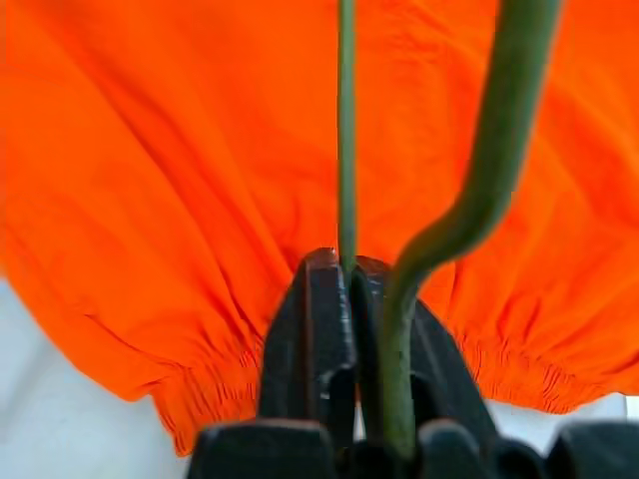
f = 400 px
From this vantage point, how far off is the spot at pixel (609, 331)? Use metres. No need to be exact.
0.18 metres

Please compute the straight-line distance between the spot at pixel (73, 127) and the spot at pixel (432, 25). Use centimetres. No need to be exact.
15 centimetres

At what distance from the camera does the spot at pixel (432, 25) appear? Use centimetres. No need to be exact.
17 centimetres

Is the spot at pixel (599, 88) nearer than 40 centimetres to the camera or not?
yes

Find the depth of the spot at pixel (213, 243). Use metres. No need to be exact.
0.16 metres

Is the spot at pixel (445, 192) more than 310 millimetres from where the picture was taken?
no

